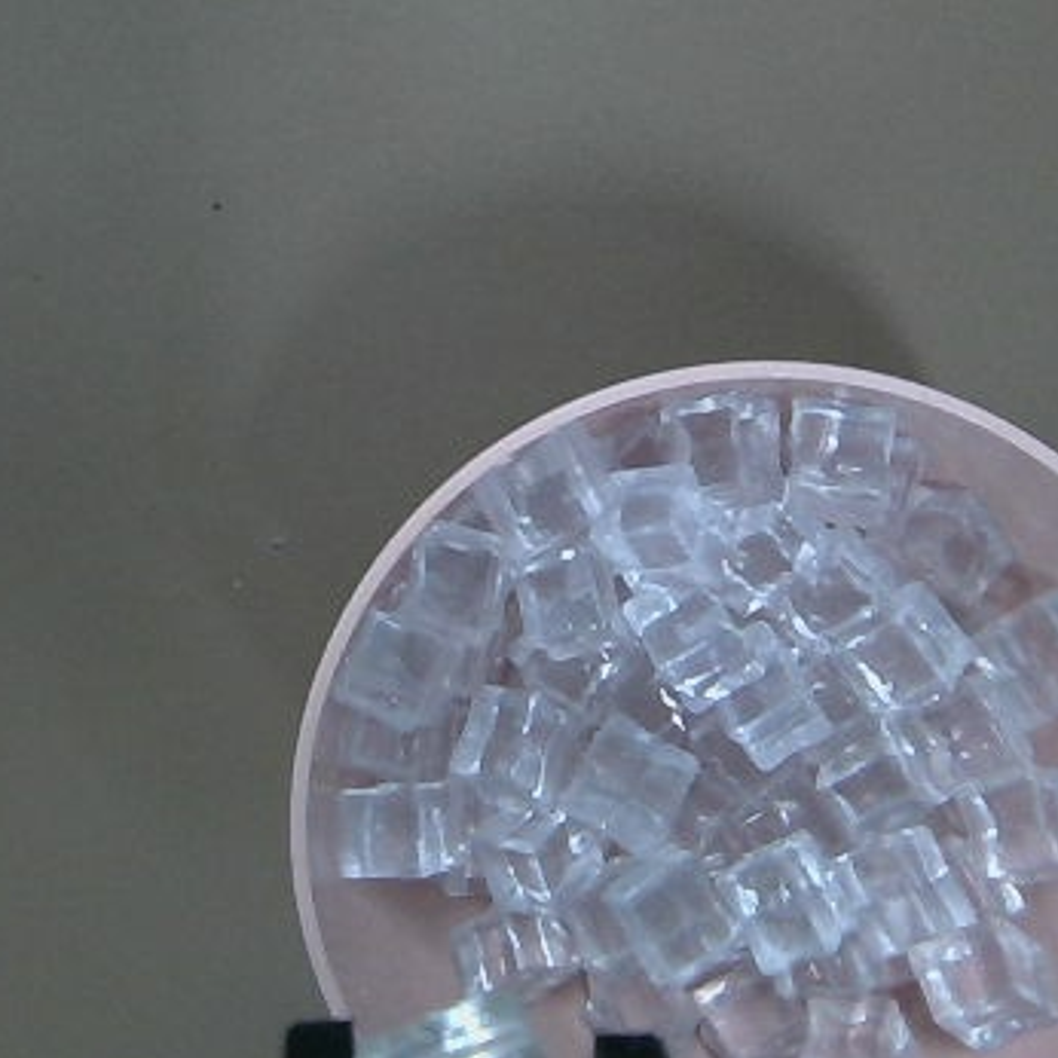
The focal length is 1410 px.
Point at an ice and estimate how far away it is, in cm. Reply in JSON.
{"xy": [986, 980], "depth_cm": 32.9}
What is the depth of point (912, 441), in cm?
31.5
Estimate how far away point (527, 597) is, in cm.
32.2
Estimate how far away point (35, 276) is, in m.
0.395
